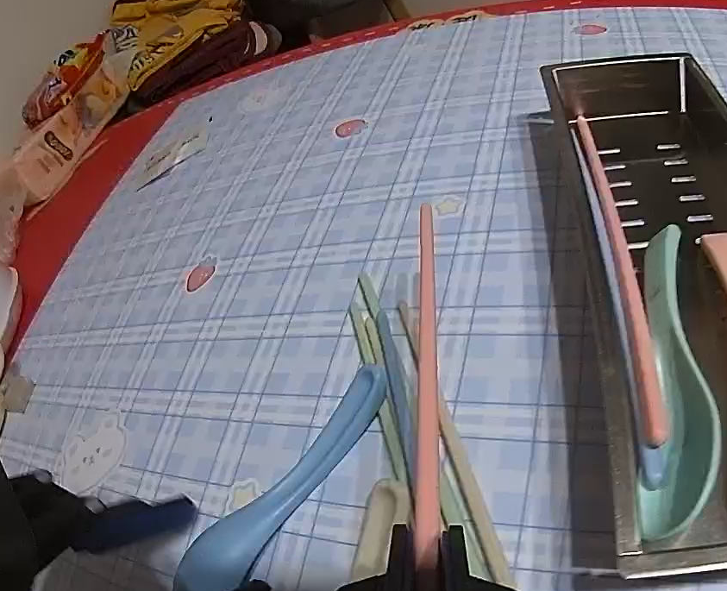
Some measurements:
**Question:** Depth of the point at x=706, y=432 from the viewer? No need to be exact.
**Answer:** Roughly 14 cm from the viewpoint.

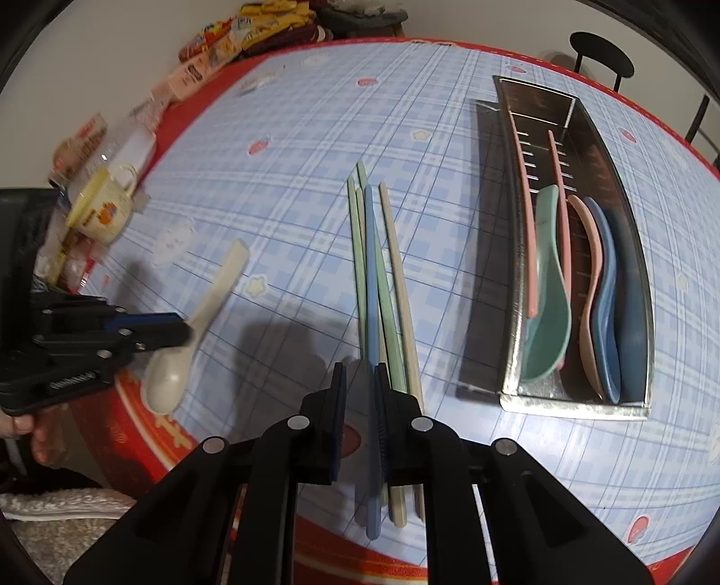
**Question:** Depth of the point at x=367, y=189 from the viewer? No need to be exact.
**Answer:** Roughly 20 cm from the viewpoint.

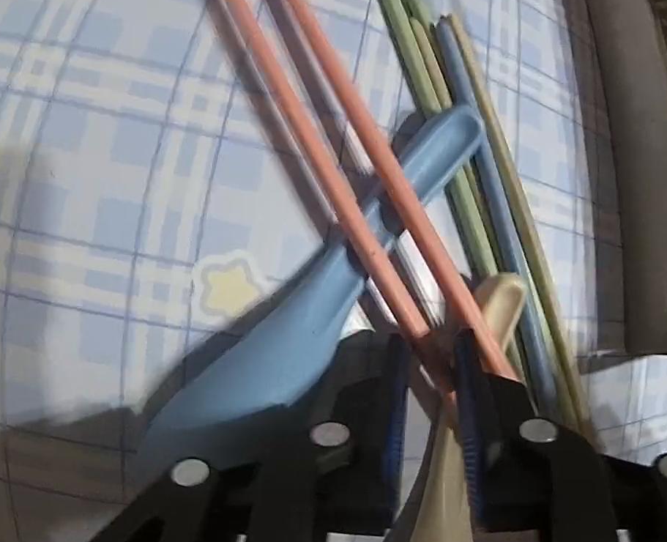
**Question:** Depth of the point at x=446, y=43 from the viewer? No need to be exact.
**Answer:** Roughly 14 cm from the viewpoint.

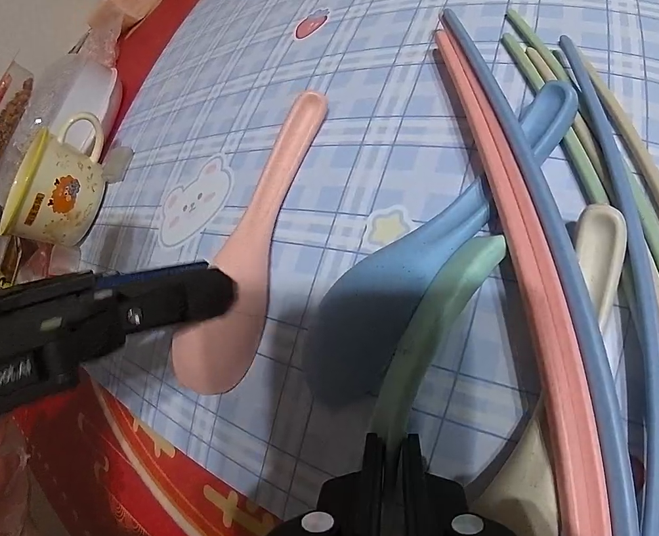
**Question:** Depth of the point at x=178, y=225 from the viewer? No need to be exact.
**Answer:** Roughly 24 cm from the viewpoint.

